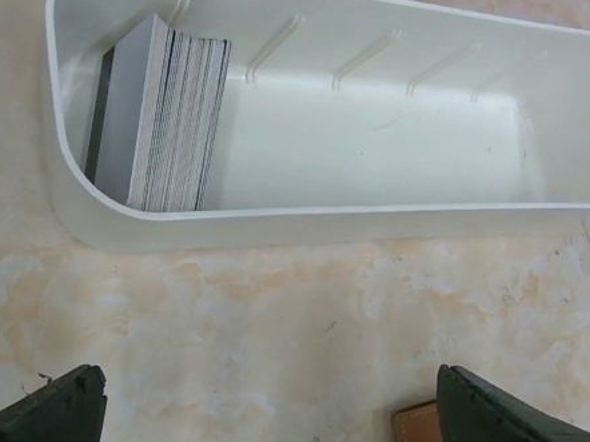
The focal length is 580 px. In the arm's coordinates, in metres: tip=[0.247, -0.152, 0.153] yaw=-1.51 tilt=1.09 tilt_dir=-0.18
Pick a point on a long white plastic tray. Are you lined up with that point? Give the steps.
Long white plastic tray: pixel (426, 119)
Going straight down, the gripper lands at: (142, 390)
Gap right in the image ≈ 0.170 m
Gap up in the image ≈ 0.172 m
Image right, in the arm's axes = (cos(yaw), sin(yaw)) = (cos(-1.51), sin(-1.51)) = (0.061, -0.998)
Image up, in the arm's axes = (-sin(yaw), cos(yaw)) = (0.998, 0.061)
Move = gap right × image right + gap up × image up = 0.170 × (0.061, -0.998) + 0.172 × (0.998, 0.061) = (0.182, -0.159) m
Goal = tip + move = (0.247, -0.152) + (0.182, -0.159) = (0.429, -0.311) m
Distance to move = √(0.182² + (-0.159)²) = 0.242 m
Lined up (within 0.02 m)? 0.242 ≥ 0.02, so no
